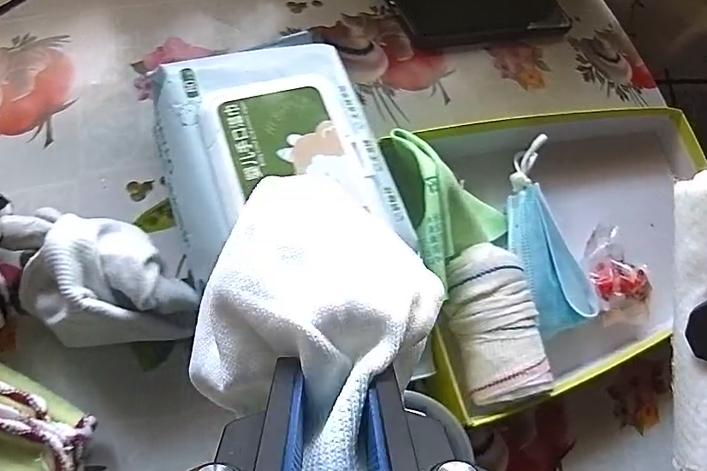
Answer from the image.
Horizontal centring requires the rolled striped-edge cloth near [499, 326] to move toward the left.
In this picture, the rolled striped-edge cloth near [499, 326] is positioned, with respect to the grey sock, to the right.
The side of the image the grey sock must move toward to reach the wipes pack is the right.
In image terms, the vertical direction the wipes pack must move to reach the grey sock is down.
Toward the wipes pack, the rolled striped-edge cloth near [499, 326] must move in the image in this vertical direction: up.
